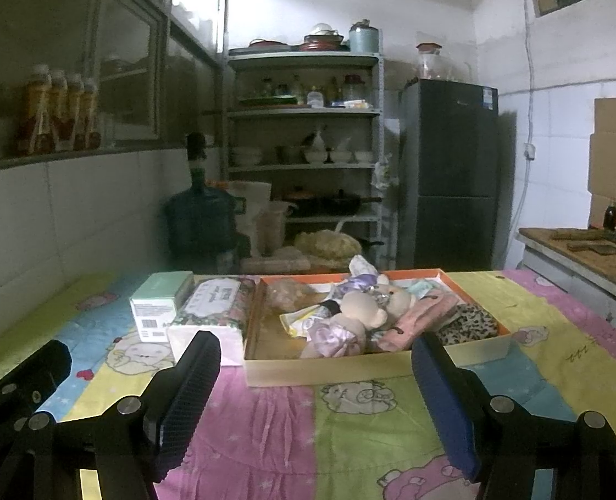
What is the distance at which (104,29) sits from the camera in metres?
0.730

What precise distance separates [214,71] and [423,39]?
1.588 meters

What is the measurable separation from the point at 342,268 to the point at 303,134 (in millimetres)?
1202

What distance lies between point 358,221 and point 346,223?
0.088 metres

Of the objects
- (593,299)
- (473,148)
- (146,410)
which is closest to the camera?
(146,410)

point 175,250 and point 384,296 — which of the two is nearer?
point 384,296

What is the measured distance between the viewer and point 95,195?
0.700 m

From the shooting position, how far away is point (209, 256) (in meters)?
1.162

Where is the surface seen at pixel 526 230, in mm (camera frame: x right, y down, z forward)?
(865, -76, 1148)

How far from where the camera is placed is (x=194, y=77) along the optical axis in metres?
1.718

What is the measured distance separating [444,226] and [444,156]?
1.432ft

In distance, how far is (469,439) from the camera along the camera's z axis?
0.220 ft

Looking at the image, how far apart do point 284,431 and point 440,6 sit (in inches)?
116.94

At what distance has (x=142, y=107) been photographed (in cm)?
111.7

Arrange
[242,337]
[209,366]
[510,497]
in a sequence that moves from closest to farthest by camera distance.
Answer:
[510,497]
[209,366]
[242,337]

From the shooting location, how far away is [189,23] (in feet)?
5.136

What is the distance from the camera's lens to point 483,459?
61 mm

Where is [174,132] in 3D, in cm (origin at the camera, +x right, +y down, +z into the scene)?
(-62.2, -54.3, 142.2)

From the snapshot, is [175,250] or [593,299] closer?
[593,299]

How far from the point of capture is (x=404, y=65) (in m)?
2.194

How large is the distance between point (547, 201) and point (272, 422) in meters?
1.997

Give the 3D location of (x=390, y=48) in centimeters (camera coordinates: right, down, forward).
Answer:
(60.5, -150.6, 216.2)

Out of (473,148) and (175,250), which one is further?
(473,148)
